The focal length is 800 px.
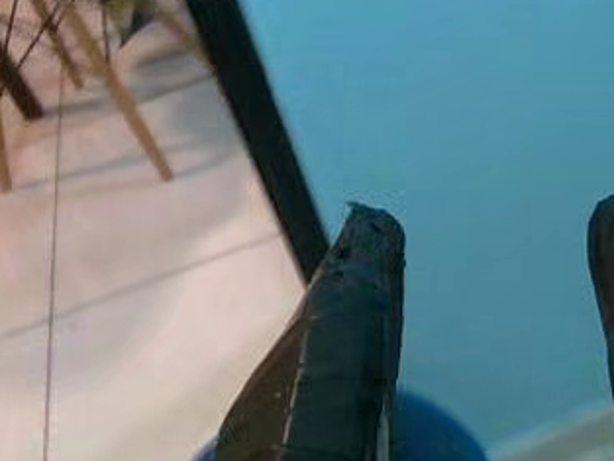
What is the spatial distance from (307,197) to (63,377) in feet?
2.43

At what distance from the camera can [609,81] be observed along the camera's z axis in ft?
1.86

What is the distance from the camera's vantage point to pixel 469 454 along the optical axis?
628 millimetres

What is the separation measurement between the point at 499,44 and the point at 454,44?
34 mm

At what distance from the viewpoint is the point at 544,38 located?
20.75 inches

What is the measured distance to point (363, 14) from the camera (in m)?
0.49

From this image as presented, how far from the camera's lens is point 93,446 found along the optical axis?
3.622 feet

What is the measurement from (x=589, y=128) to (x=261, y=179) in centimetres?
25.1

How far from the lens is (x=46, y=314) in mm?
1305

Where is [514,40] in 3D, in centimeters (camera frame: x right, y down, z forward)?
(14.1, -12.9, 52.3)

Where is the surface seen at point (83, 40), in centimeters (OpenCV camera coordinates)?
(-36.2, -31.4, 135.1)

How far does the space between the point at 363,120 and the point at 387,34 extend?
0.07 meters

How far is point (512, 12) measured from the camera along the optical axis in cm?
50.9

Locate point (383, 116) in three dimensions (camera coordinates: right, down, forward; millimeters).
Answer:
(53, -78, 542)

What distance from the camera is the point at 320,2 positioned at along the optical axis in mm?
475

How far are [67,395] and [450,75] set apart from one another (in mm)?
838

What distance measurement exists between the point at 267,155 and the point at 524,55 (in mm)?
190

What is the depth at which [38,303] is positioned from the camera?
1.33m
